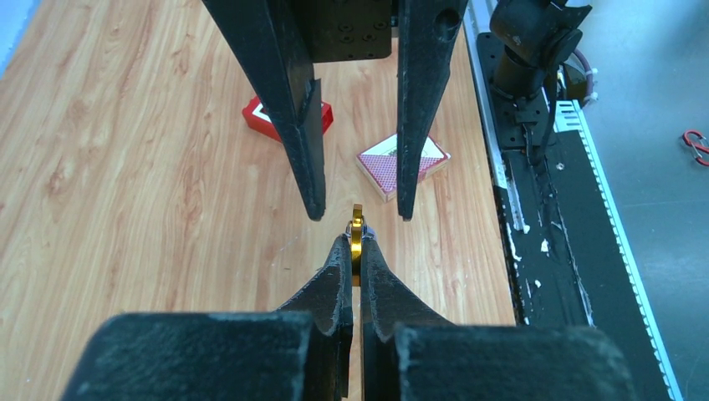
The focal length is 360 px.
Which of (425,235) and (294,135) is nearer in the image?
(294,135)

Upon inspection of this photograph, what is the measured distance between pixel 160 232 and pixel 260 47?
15.15 inches

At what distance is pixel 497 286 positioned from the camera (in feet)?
1.265

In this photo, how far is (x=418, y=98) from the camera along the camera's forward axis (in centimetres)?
12.5

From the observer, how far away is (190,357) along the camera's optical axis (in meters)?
0.032

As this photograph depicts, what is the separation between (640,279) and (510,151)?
19.7cm

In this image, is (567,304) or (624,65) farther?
(624,65)

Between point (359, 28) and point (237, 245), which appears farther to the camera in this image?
point (237, 245)

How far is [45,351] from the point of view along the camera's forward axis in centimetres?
37.7

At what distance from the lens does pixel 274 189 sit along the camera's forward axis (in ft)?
1.461

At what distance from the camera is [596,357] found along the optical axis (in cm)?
3.2

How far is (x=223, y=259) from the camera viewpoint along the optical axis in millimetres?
411

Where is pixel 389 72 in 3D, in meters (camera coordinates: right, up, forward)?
(0.040, 0.188, 0.516)

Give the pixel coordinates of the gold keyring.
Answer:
(357, 242)

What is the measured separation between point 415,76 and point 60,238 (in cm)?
49.7

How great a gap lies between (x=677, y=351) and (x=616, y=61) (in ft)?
1.253

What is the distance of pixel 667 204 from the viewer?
41.3 centimetres

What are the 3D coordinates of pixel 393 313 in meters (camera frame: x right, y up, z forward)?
(0.007, -0.023, 0.075)
